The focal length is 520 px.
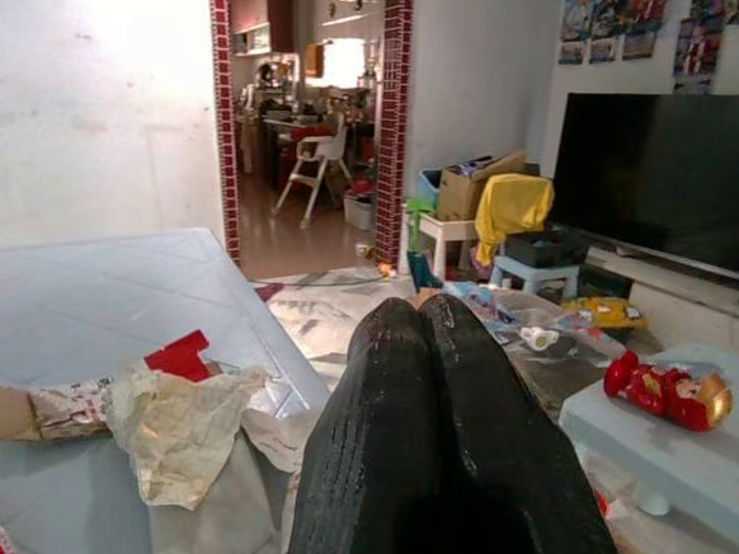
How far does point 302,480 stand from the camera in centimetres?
6.5

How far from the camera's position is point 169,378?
37.0 cm

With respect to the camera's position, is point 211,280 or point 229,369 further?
point 211,280

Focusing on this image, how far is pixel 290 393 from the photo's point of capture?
46.2 cm

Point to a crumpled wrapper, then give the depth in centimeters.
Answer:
(186, 427), 34.9 centimeters

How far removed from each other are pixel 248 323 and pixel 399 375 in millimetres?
559

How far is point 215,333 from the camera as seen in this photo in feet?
1.90

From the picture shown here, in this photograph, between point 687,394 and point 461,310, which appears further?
point 687,394

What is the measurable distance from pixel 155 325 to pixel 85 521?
0.29 m

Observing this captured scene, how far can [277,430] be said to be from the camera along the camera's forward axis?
0.40 metres

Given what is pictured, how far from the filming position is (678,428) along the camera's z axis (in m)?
0.85

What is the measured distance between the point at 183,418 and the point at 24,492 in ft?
0.38

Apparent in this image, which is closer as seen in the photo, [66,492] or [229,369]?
[66,492]

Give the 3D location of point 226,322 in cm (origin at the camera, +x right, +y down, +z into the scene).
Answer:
(-16.9, 5.4, 60.7)

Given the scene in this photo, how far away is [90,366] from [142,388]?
18.0cm

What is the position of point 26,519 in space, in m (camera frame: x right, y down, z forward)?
(-0.217, 0.153, 0.322)

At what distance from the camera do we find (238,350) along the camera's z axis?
54.0 centimetres

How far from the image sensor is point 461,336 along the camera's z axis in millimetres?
78
